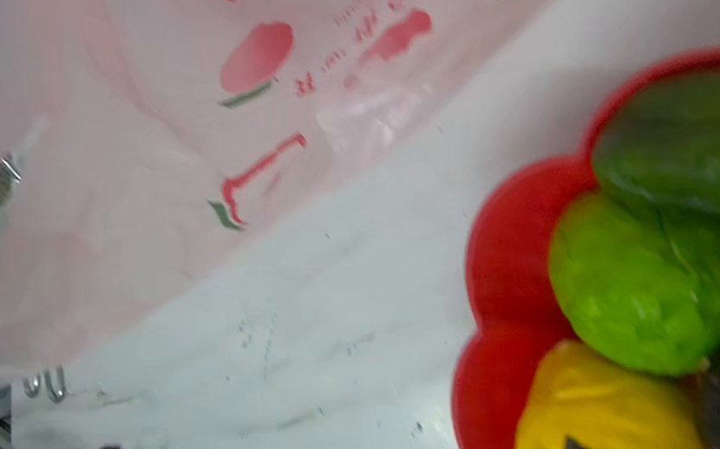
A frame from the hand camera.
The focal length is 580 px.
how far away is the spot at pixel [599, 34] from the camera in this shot 27.6 centimeters from the camera.
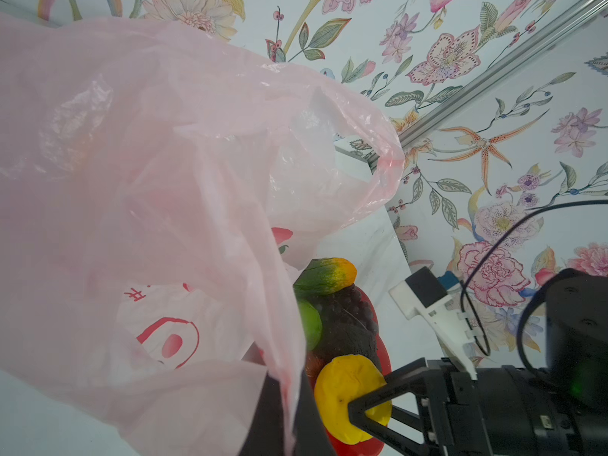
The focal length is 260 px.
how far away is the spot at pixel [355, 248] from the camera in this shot 59.7 centimeters from the camera.
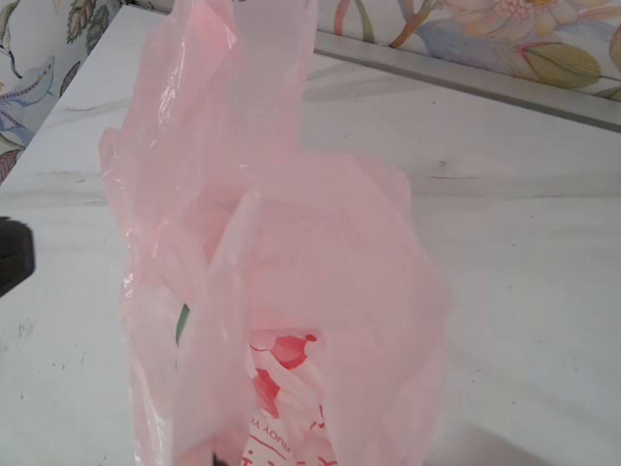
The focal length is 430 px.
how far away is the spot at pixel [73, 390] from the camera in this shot 41.0 centimeters from the camera.
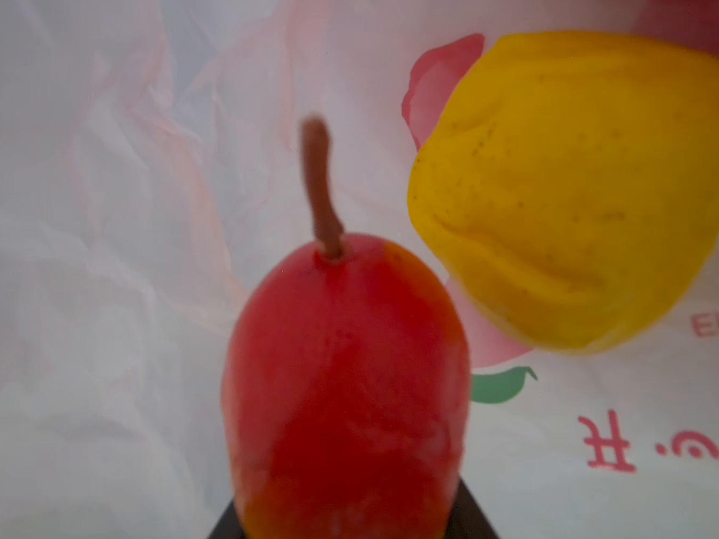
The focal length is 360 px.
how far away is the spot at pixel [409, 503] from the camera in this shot 6.4 centimeters from the camera.
